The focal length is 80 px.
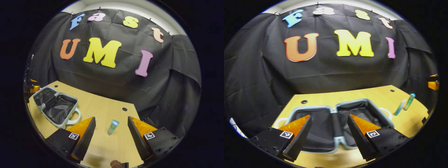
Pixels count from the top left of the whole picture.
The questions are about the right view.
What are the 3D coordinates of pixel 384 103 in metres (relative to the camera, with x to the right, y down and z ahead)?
(0.341, 0.150, 0.424)

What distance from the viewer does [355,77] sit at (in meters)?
0.632

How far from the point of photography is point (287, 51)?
482 mm

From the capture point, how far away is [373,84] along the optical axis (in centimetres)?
68.1

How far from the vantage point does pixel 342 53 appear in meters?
0.550

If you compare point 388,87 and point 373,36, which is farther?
point 388,87

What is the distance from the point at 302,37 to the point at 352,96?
691 mm

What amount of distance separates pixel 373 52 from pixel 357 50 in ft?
0.553

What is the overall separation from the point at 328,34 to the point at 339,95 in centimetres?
58.6

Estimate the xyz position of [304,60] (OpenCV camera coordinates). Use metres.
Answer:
(-0.247, -0.213, 0.532)

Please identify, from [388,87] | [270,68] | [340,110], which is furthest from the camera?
[388,87]

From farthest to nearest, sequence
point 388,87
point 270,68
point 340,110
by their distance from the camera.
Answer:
point 388,87, point 270,68, point 340,110

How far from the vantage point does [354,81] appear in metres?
0.641

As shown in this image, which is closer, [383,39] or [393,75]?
[383,39]

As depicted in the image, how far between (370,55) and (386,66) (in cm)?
24.4

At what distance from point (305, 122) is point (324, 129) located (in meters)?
0.185

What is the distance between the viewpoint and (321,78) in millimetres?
593

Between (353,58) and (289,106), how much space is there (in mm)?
638

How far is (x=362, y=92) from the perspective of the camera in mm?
609

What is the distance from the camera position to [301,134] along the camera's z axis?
66 mm

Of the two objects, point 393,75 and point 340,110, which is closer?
point 340,110

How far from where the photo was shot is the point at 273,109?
0.504 metres

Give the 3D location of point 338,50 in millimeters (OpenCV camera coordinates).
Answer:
(22, -298, 542)
